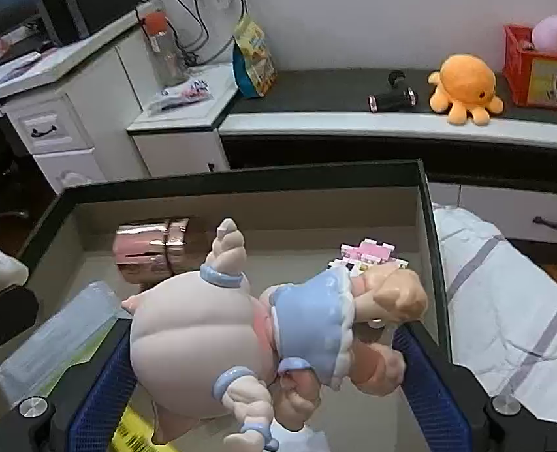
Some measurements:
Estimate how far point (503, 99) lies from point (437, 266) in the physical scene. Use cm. 96.7 cm.
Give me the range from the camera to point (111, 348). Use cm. 9.4 cm.
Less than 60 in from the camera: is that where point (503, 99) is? Yes.
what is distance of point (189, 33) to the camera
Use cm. 123.9 cm.
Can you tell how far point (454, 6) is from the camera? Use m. 0.954 m.
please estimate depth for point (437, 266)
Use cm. 18.7 cm.
